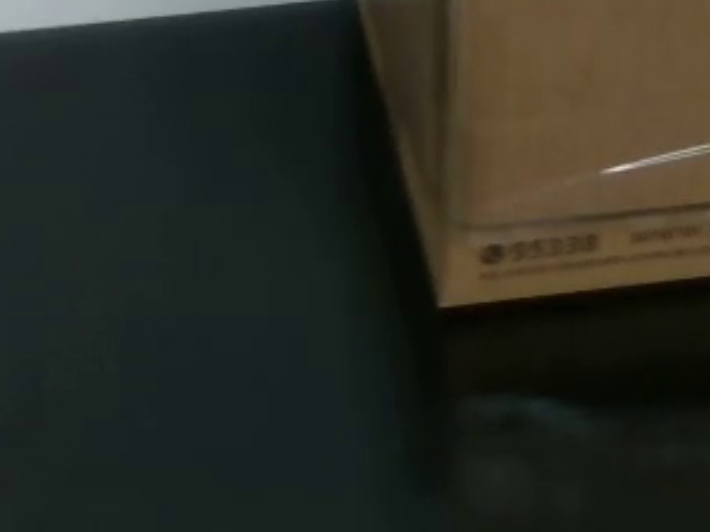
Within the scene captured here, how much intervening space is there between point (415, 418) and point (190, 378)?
0.253ft

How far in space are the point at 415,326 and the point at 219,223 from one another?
94 millimetres

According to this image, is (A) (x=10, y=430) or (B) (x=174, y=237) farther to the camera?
(B) (x=174, y=237)

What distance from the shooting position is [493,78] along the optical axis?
1.382 feet

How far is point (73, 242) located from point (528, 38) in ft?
0.660

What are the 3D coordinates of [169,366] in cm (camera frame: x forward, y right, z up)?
(47.5, -6.2, -3.4)

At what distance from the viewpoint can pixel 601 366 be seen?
0.470 m

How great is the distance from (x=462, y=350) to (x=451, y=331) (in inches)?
0.39

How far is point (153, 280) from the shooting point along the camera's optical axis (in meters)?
0.509

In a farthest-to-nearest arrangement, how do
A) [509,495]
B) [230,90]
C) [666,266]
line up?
[230,90]
[666,266]
[509,495]

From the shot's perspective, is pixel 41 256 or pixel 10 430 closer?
pixel 10 430

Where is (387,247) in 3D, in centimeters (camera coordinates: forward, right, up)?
(52.0, 1.2, 0.7)

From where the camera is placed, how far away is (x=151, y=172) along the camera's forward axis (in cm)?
56.0

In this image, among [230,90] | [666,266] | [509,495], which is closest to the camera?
[509,495]

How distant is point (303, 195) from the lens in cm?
54.5

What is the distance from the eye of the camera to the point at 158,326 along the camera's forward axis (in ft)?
1.609

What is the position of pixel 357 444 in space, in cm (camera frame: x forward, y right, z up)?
(44.6, 0.1, -5.6)

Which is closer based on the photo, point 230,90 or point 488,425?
point 488,425

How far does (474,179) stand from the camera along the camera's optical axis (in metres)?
0.448

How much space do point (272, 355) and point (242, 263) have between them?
51mm

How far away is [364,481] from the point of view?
17.08 inches

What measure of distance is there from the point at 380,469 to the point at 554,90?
0.127 meters

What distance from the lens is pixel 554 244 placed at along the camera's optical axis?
0.475 meters
